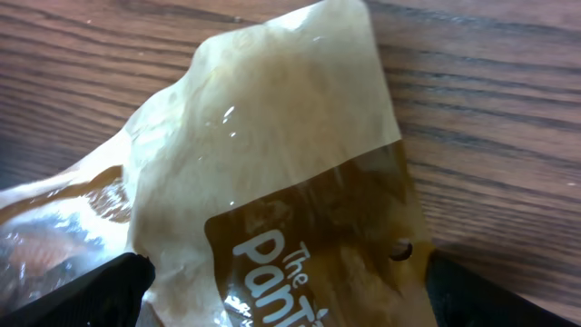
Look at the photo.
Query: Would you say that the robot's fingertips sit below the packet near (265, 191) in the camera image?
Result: yes
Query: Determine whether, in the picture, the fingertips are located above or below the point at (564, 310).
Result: above
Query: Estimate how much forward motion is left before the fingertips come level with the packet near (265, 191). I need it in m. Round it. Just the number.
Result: 0.01
